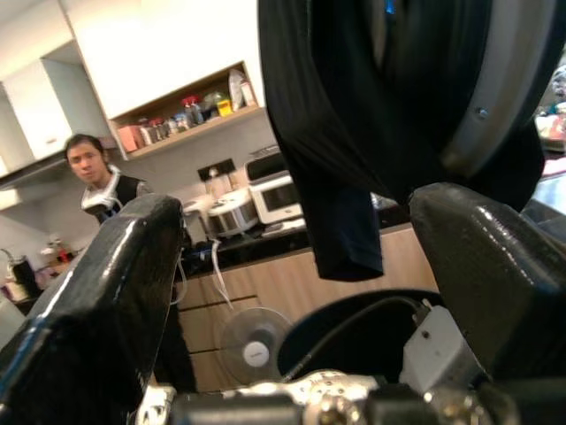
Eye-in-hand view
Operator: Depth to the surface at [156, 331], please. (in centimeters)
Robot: 7.6 centimeters
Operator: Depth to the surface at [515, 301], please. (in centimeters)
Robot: 6.4 centimeters
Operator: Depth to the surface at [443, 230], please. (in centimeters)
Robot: 8.5 centimeters
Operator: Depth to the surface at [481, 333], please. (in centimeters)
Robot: 7.6 centimeters
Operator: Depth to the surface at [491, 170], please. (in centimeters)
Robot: 30.7 centimeters
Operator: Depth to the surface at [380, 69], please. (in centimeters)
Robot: 30.6 centimeters
